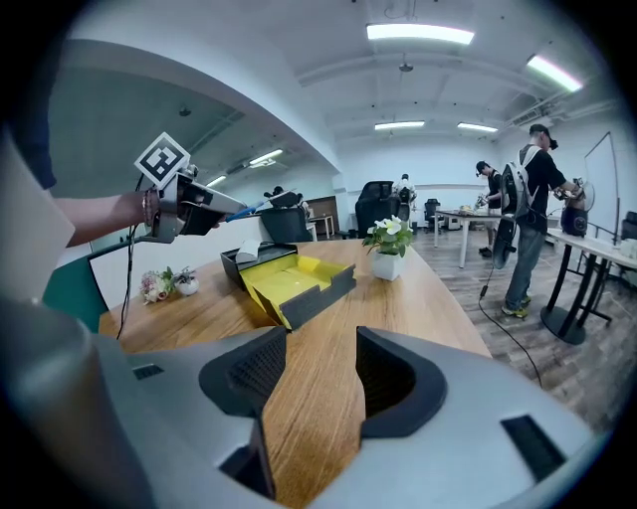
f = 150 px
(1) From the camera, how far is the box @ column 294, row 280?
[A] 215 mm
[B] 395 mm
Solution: B
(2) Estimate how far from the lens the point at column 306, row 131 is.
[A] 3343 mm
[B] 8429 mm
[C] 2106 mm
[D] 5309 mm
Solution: C
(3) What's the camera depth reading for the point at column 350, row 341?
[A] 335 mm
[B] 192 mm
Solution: B
